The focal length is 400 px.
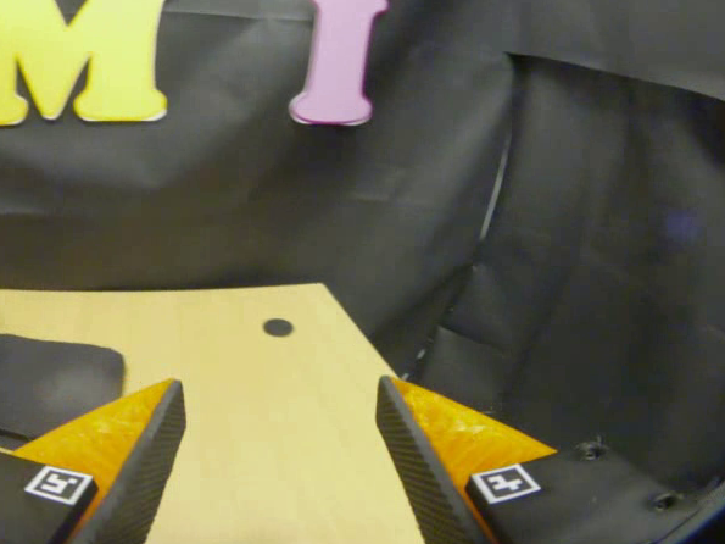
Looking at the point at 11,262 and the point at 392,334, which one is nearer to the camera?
the point at 11,262

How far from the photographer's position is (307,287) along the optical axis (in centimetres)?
81.0

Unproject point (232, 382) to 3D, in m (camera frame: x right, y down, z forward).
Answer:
(-0.179, 0.185, 0.521)

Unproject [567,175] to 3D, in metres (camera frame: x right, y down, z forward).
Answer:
(0.429, -0.203, 0.701)

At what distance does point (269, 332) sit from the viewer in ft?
2.13

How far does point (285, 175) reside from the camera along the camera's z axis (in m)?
0.66

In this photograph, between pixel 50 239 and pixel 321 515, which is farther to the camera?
pixel 50 239

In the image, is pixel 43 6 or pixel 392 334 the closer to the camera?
pixel 43 6

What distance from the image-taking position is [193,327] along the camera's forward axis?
0.61m

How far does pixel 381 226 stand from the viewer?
78.9 centimetres

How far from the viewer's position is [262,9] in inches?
19.17

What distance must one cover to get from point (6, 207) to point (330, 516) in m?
0.74

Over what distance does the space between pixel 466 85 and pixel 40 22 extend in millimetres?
815

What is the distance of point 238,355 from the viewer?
579 millimetres

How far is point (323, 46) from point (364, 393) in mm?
626

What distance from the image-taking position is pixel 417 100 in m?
0.68

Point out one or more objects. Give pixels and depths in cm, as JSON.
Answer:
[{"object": "jeans", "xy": [10, 376], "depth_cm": 33.9}]

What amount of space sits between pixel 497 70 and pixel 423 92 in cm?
20.7
